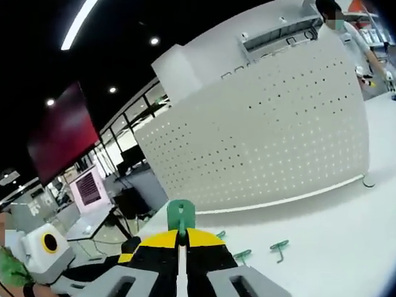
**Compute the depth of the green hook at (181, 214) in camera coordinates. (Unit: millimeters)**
About 131 mm

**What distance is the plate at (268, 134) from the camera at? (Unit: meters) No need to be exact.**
About 0.33 m

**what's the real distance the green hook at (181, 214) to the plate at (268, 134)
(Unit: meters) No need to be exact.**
About 0.30 m

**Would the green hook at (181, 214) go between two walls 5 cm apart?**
Yep

